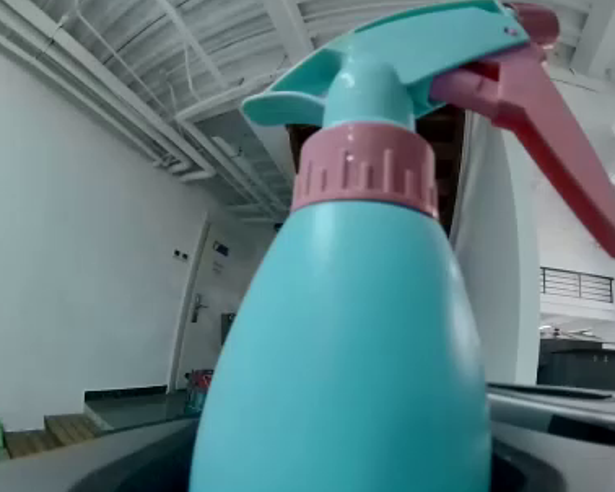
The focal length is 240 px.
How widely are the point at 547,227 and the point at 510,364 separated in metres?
3.871

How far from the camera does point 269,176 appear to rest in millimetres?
2937

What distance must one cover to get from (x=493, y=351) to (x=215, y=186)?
3.185 meters

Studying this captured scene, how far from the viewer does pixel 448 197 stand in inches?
69.36

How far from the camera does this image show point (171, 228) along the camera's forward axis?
2457 millimetres

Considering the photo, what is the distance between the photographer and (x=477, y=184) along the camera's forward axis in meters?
1.548

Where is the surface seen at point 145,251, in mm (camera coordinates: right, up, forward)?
(-1536, 0, 2159)

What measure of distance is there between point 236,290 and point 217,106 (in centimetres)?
232.7

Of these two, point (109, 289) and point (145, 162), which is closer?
point (109, 289)

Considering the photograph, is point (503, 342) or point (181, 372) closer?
point (503, 342)

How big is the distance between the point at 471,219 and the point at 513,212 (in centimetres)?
84.3

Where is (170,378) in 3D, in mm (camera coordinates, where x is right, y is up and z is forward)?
(-1521, -1352, 2216)

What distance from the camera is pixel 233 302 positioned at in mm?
3297

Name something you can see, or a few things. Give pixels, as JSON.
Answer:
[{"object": "spray bottle", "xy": [345, 426]}]

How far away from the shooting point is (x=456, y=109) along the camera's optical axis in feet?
4.693

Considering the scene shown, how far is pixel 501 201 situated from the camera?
107.2 cm

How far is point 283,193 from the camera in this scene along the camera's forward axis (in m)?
3.199

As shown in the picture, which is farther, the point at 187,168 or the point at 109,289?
the point at 187,168
